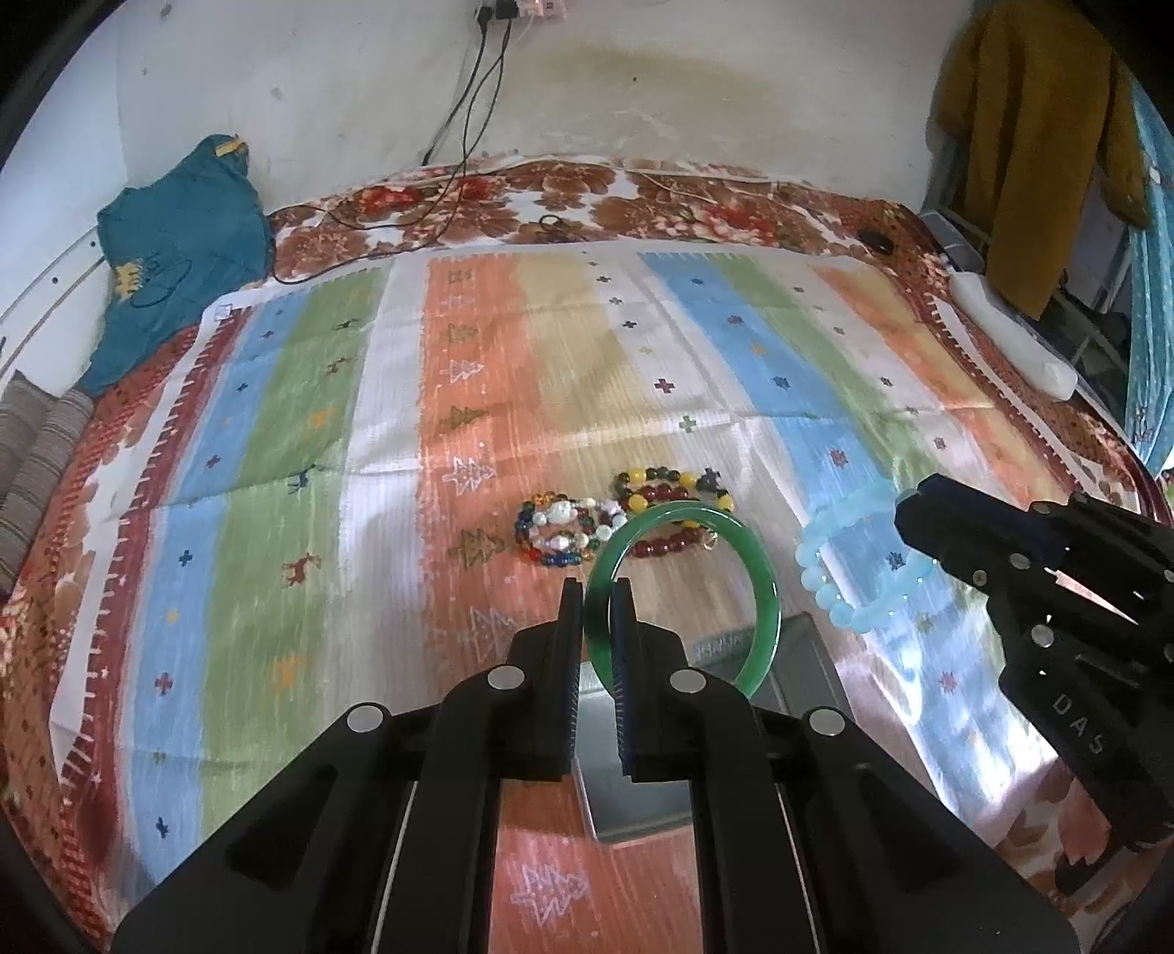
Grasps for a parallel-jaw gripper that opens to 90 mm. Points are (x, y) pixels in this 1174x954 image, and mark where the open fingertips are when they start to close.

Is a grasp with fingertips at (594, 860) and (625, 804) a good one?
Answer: Yes

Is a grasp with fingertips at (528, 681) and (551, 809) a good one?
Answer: No

